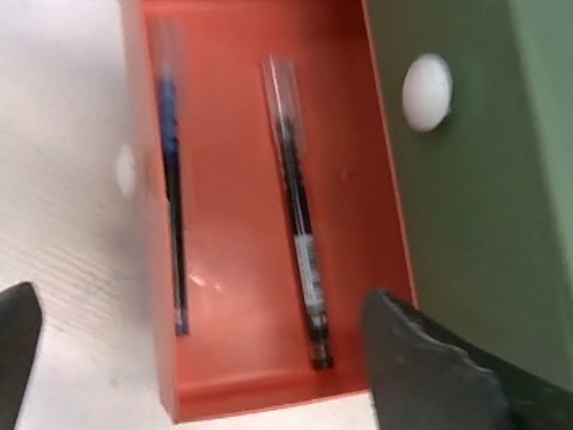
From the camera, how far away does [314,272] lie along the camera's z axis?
0.282m

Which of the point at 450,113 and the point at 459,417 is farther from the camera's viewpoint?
the point at 450,113

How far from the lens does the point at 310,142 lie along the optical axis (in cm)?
30.0

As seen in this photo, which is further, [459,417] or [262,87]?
[262,87]

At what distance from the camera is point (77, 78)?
35.0cm

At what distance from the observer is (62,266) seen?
1.077ft

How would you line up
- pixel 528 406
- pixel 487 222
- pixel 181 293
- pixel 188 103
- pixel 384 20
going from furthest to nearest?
pixel 188 103
pixel 181 293
pixel 384 20
pixel 487 222
pixel 528 406

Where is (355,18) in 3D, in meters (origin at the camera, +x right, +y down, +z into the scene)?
(0.033, -0.094, 0.313)

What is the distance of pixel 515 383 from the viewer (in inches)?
3.67

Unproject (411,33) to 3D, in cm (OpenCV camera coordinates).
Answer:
(4.0, -5.8, 21.1)

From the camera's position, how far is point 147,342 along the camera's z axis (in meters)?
0.335

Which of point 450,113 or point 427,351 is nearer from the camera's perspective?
point 427,351

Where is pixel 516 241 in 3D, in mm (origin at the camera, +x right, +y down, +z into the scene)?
(59, 7, 170)

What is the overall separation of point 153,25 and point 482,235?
0.182 metres

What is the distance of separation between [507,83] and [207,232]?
14.7 centimetres

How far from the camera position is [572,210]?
0.530 ft

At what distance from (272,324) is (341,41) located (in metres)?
0.141

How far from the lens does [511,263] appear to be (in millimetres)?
172

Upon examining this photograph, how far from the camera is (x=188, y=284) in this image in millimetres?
273

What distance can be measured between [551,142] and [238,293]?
152 millimetres

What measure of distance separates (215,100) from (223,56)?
2.2 centimetres

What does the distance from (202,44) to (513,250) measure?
0.180 meters

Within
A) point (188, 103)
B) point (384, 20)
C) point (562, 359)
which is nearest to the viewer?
point (562, 359)
